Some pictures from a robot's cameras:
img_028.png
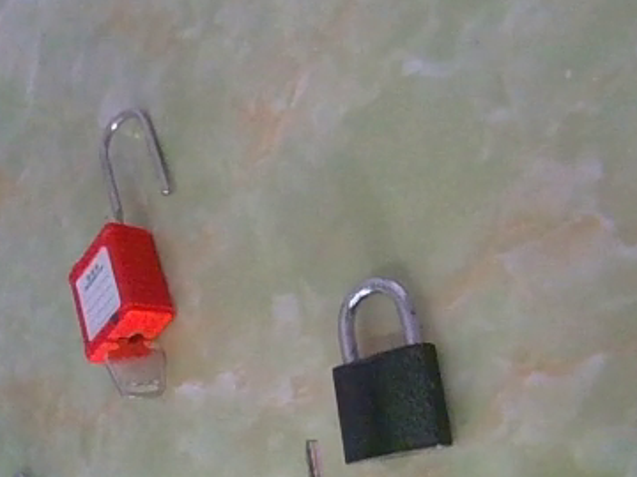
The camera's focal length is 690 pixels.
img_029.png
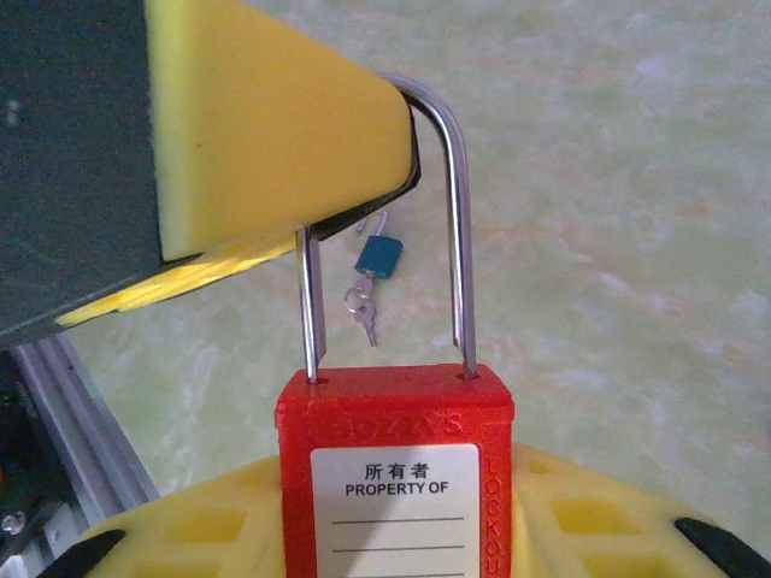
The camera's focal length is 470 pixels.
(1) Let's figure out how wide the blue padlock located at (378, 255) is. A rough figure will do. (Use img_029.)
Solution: 1 inch or so.
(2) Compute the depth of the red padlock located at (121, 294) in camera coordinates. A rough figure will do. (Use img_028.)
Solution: Approximately 10 inches.
